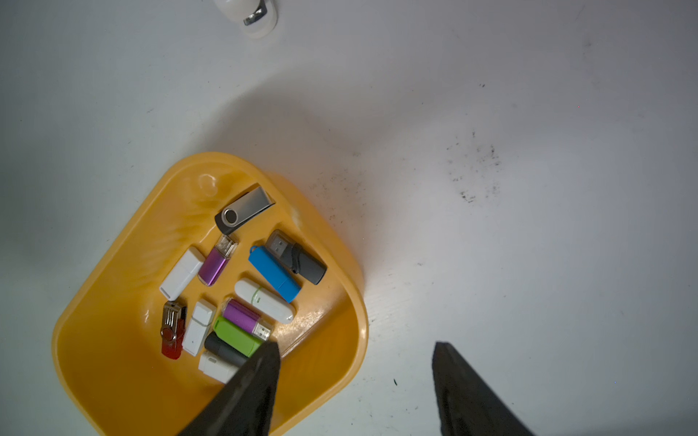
Q: The white drive-like stick located at column 253, row 15 is the target. How far do I shift sideways and vertically to align, in m? Just the number. Count left and down as positive.
A: 0.068, -0.129
Q: How far is the shallow yellow-orange tray located at column 124, row 271 laterally from where the fingertips are, in m? Just the number. Count left as positive.
A: 0.176
Q: find the forward offset of the shallow yellow-orange tray located at column 124, row 271 from the fingertips along the approach axis
I need it in m. Just the number.
A: 0.088
Q: After going 0.2 m forward, am I still short of the white drive-like stick located at column 253, row 15?
A: no
